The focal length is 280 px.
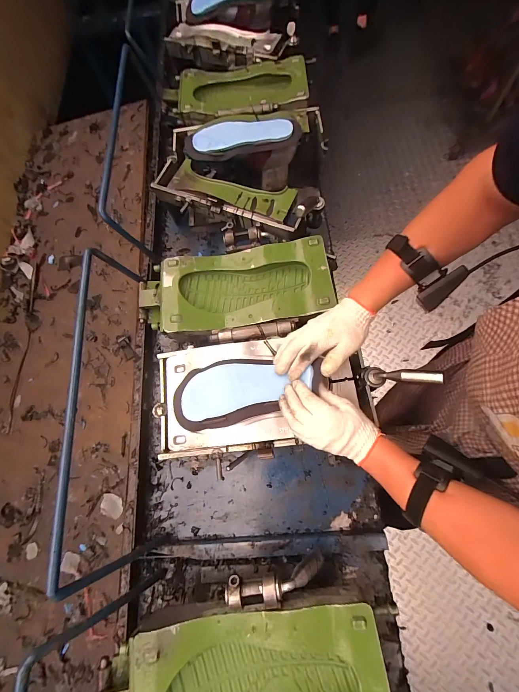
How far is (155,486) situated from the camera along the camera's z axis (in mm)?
614

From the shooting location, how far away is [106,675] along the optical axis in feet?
1.288

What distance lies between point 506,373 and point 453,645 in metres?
1.271

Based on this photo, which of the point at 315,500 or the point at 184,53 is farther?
the point at 184,53

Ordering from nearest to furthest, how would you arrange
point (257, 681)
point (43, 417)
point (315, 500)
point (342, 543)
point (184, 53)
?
point (257, 681) < point (342, 543) < point (315, 500) < point (43, 417) < point (184, 53)

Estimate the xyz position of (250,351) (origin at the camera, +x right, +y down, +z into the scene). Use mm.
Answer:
(-15, 10, 500)

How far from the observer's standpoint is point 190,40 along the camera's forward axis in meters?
0.850

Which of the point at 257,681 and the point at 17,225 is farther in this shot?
the point at 17,225

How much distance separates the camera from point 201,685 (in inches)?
15.77

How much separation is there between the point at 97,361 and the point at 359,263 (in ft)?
4.277

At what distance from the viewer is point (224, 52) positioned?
857mm

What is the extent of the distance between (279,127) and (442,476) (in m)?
0.772

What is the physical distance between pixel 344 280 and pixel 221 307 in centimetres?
106.7

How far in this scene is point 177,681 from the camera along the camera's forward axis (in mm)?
395

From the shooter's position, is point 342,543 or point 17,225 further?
point 17,225

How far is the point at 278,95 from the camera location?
0.796 m

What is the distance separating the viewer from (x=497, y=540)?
280mm

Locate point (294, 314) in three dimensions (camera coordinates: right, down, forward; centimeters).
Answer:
(6.6, -6.0, 53.0)

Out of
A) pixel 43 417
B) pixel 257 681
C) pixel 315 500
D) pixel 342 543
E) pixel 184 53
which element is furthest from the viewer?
pixel 184 53

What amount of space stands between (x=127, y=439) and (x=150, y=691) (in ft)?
1.398

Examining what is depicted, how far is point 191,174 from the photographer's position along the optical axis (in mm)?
662

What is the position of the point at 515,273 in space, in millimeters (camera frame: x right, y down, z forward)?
(1237, -349, 1364)

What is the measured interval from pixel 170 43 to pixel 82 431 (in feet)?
3.877
